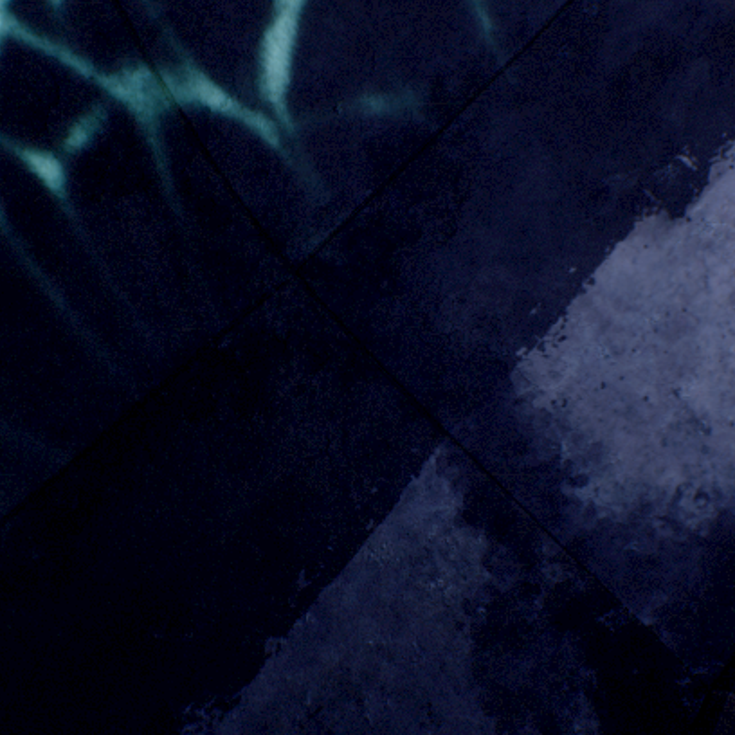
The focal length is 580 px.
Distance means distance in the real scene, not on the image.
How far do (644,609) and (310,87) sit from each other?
2.62m

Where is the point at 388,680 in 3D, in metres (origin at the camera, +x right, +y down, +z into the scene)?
(0.07, 1.16, 2.14)

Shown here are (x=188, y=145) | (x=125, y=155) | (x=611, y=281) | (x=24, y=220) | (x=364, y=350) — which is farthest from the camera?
(x=611, y=281)

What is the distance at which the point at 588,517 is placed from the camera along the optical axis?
255cm

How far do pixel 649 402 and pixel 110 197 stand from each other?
2.40 meters

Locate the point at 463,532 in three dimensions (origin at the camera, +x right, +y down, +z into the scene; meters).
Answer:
(0.39, 0.68, 2.40)

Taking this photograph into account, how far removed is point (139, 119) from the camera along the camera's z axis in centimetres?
205

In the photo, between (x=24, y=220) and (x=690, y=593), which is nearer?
(x=24, y=220)

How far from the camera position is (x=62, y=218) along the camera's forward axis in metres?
1.94

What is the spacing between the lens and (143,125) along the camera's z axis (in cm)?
207

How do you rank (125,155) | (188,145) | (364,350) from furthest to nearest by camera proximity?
1. (364,350)
2. (188,145)
3. (125,155)

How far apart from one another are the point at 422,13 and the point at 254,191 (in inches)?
42.1

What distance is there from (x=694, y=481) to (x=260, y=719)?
2.06 metres

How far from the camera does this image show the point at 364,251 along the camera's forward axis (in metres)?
2.49

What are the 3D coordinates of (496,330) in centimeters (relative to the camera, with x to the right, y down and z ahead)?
(57, -17, 258)

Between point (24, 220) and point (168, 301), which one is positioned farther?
point (168, 301)

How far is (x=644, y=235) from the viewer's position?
8.93 feet

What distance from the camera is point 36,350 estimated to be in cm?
192

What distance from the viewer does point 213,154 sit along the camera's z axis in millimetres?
2237

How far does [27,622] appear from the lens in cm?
182

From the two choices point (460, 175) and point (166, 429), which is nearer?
point (166, 429)

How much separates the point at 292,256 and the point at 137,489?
1097 millimetres

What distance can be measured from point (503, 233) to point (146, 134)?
60.5 inches
